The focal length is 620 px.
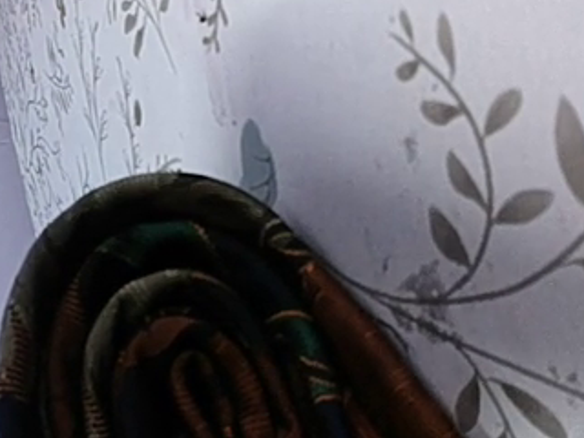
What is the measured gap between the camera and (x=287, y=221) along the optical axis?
95mm

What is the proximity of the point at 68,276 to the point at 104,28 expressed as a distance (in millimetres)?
104

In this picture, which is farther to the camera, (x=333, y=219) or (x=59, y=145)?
(x=59, y=145)

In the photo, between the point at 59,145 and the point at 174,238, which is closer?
the point at 174,238

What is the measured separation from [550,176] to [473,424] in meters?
0.03

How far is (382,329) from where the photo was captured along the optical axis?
3.12 inches

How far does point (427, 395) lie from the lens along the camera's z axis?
0.237 ft

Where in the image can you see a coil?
(201, 433)

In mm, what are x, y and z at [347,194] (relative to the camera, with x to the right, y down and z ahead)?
(7, -3, 79)

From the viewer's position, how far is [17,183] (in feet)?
2.03

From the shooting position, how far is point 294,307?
8.3 centimetres

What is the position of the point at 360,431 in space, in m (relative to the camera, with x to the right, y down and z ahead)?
(0.009, 0.026, 0.074)

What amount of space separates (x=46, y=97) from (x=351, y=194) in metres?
0.26

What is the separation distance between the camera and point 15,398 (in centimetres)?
7.0

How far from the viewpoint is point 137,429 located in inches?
2.87

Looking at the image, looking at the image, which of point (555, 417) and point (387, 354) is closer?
point (555, 417)

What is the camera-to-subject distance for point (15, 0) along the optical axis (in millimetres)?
334
